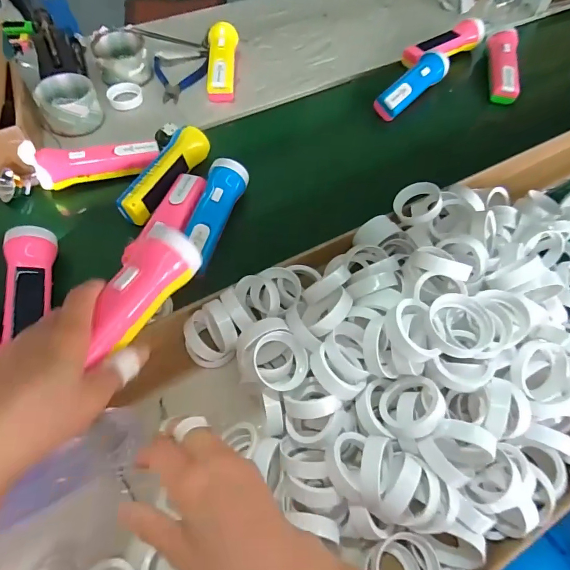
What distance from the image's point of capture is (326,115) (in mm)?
685

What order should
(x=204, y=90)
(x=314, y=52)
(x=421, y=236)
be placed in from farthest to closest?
(x=314, y=52) → (x=204, y=90) → (x=421, y=236)

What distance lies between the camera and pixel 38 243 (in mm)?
467

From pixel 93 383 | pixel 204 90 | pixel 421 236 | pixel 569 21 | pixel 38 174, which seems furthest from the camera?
pixel 569 21

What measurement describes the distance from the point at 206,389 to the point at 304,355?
119 mm

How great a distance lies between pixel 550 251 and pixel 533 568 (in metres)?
1.051

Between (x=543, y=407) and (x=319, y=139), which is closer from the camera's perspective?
(x=543, y=407)

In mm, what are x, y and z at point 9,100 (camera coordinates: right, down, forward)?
(-376, -251, 546)

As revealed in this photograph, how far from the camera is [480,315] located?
34.0cm

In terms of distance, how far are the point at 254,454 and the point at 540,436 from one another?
10.06 inches

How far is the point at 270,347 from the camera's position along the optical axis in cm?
39.7

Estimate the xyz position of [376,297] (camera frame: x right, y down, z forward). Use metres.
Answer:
(0.086, 0.012, 0.376)

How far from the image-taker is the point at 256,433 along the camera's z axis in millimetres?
363

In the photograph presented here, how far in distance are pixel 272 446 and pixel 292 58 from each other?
2.242 ft

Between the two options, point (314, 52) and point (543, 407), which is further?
point (314, 52)

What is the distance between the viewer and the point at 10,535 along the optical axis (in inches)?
13.22

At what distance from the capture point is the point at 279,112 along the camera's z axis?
0.681 meters

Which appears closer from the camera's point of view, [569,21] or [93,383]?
[93,383]

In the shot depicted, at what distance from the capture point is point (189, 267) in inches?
13.65

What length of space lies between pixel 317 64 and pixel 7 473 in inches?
29.69

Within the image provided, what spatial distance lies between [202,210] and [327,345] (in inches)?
9.88

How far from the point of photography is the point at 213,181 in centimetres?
52.4

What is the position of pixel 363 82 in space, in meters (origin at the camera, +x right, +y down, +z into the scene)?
(0.140, -0.360, 0.711)
